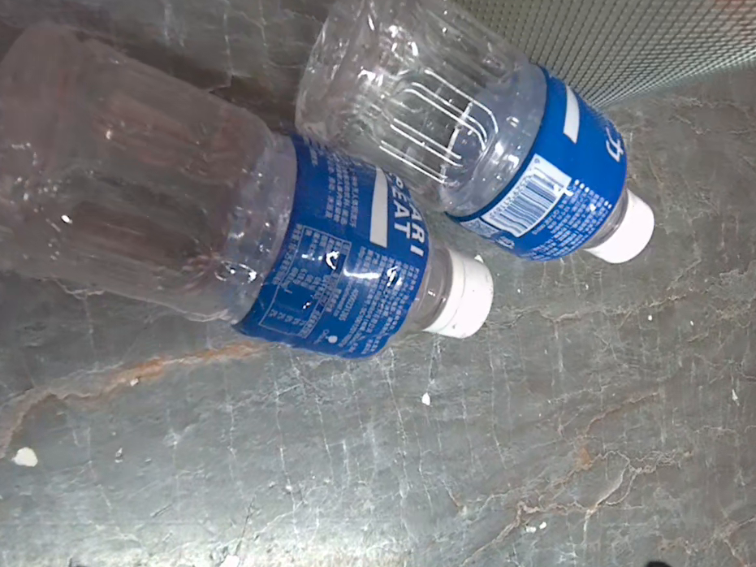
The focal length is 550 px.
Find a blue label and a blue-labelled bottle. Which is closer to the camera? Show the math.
Blue label: pixel (340, 290), depth ≈ 16.1 cm
Blue-labelled bottle: pixel (129, 188), depth ≈ 13.6 cm
Depths: 13.6 < 16.1
Answer: blue-labelled bottle
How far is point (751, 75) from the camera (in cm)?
35.9
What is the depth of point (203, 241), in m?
0.146
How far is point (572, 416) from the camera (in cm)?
28.6
